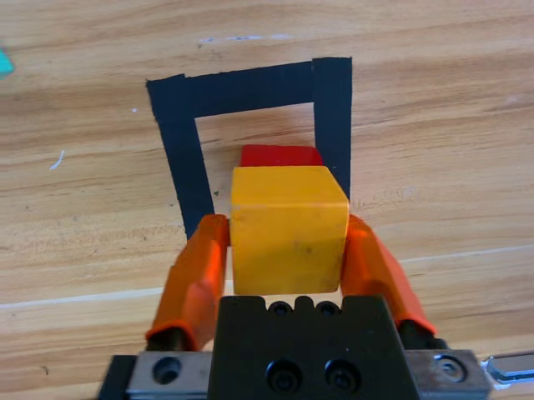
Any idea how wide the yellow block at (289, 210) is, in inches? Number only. 1.7
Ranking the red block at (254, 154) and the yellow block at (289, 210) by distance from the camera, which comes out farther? red block
